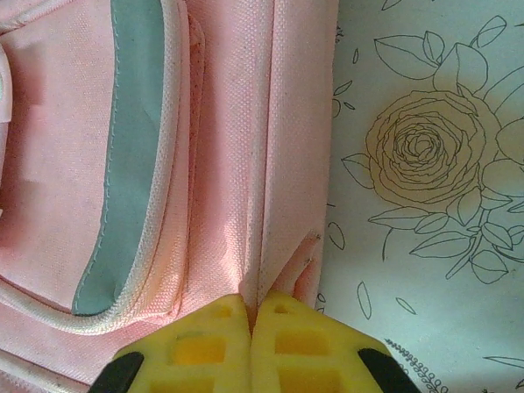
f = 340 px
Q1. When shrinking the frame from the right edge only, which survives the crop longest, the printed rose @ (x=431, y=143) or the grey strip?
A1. the grey strip

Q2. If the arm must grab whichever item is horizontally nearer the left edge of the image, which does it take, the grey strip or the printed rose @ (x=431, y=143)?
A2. the grey strip

